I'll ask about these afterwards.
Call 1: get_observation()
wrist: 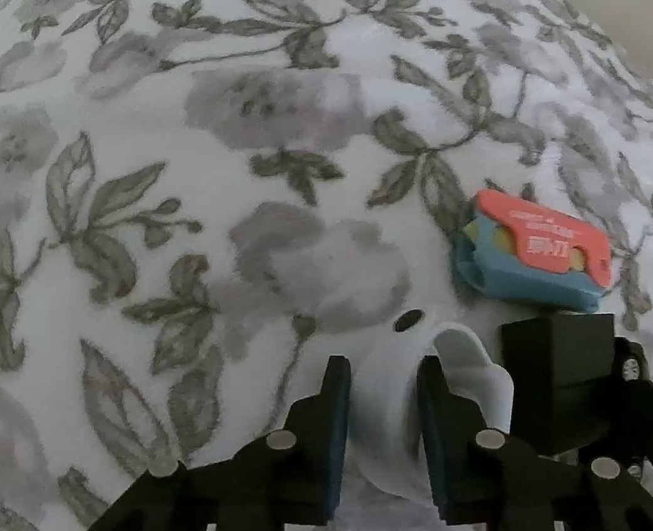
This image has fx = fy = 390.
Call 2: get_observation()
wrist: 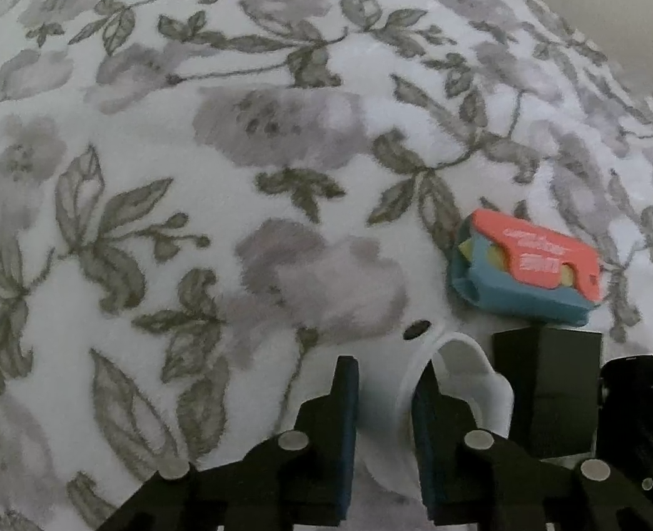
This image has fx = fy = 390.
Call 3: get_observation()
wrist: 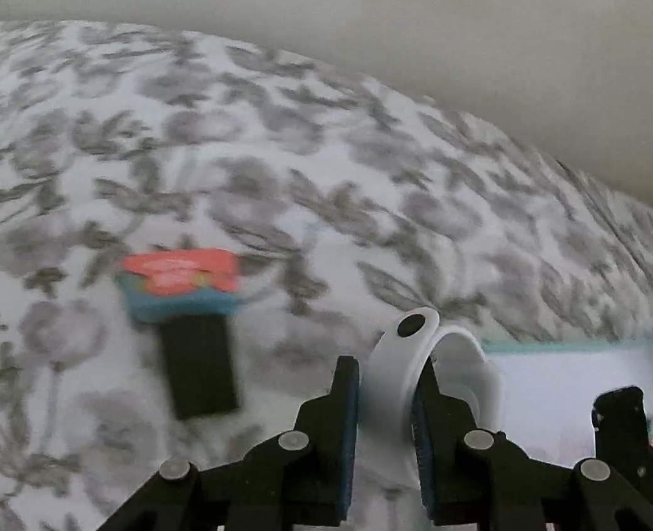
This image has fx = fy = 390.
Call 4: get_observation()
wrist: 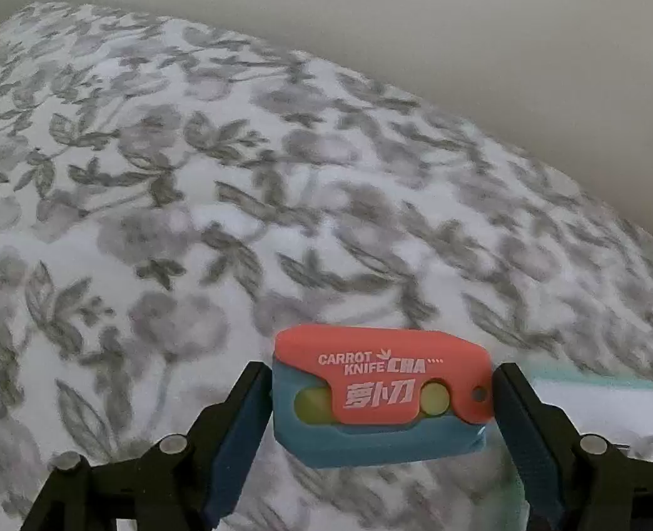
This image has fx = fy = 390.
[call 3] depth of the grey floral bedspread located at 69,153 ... 25.8 centimeters
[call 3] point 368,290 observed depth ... 25.5 centimeters
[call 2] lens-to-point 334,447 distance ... 7.9 centimeters
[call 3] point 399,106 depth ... 35.6 centimeters
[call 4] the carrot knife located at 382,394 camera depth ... 10.4 centimeters
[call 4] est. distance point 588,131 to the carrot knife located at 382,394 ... 45.8 centimeters
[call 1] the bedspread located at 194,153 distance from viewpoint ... 14.4 centimeters
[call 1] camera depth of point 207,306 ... 12.9 centimeters
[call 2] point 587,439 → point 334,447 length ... 10.7 centimeters
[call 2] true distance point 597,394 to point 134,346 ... 17.8 centimeters
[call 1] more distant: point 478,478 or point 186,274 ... point 186,274
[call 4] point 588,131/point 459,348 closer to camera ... point 459,348
